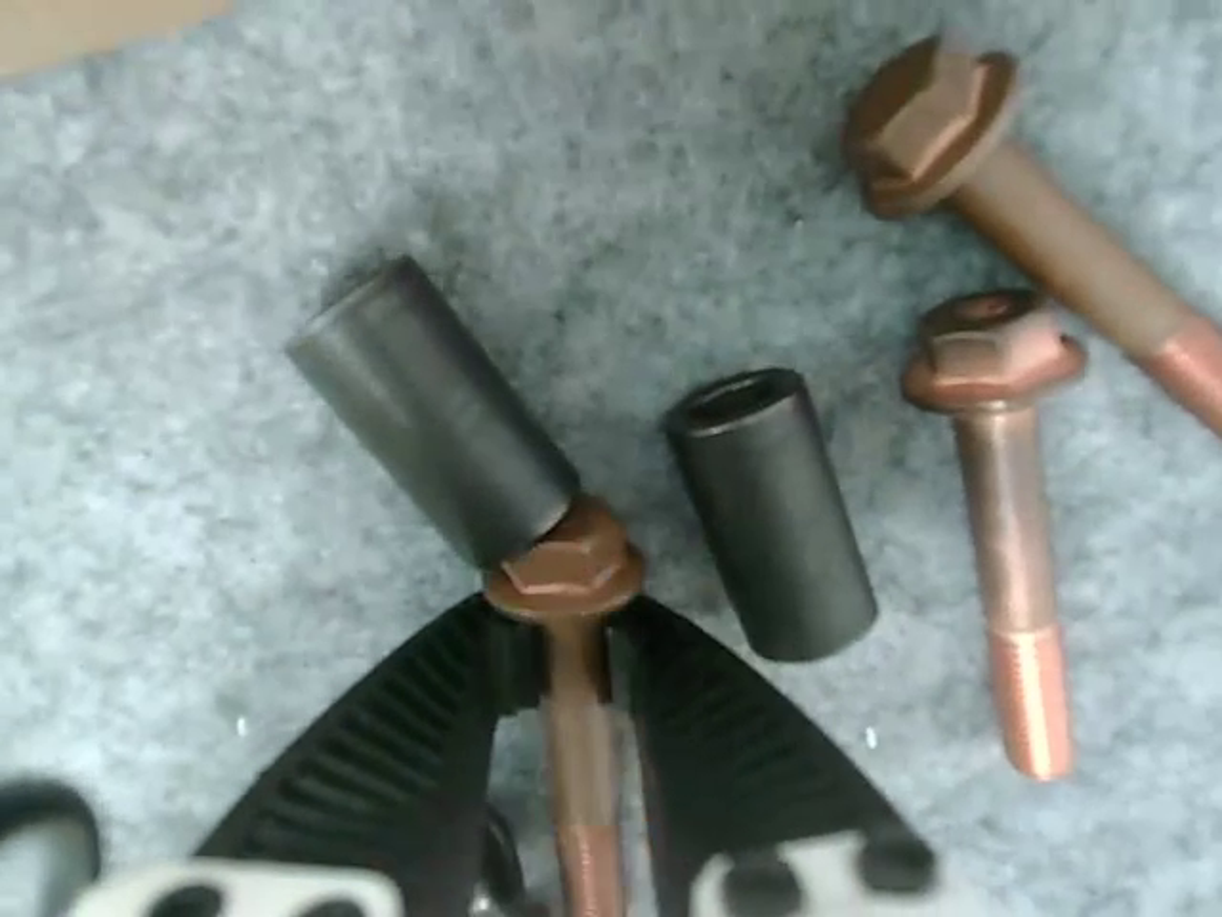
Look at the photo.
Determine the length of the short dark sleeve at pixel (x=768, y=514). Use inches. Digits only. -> 1.5
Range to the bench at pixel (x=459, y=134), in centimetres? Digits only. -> 10.2
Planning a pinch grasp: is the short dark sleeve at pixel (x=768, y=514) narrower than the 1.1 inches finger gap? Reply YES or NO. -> YES
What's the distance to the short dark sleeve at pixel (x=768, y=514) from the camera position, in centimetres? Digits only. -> 10.3
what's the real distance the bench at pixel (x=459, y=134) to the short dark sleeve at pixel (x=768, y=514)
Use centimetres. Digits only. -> 5.8
